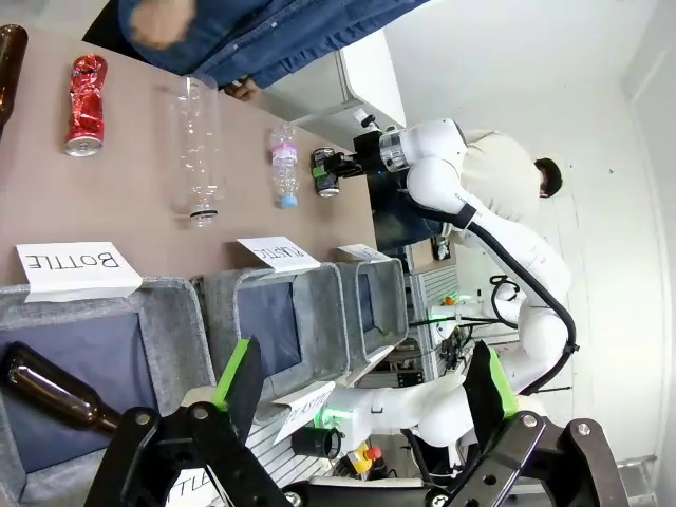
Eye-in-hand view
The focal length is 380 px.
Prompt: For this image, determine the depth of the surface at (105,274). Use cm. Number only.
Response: 34.4

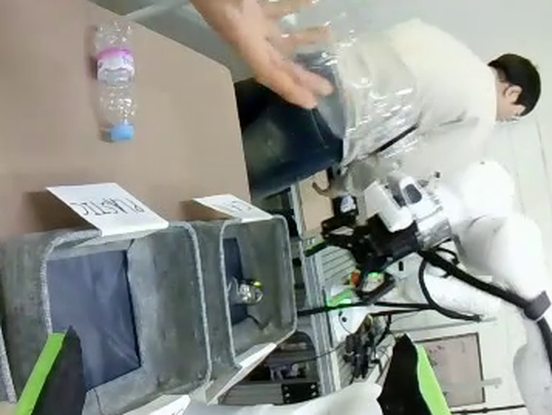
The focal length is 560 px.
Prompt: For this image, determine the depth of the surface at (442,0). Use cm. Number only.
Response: 282.8

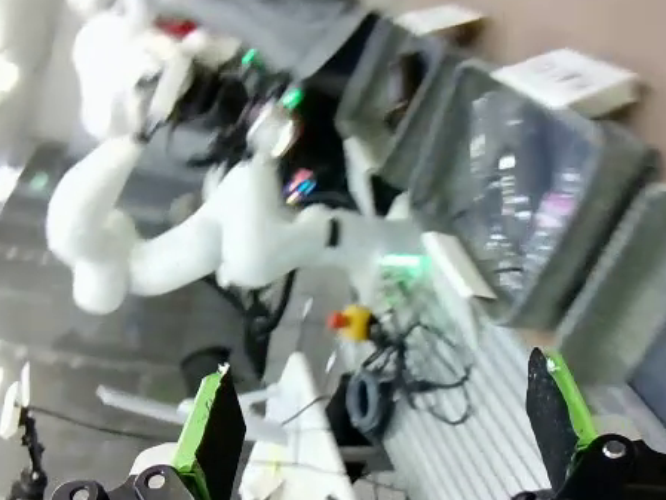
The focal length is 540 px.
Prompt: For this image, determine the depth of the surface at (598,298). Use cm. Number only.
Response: 42.1

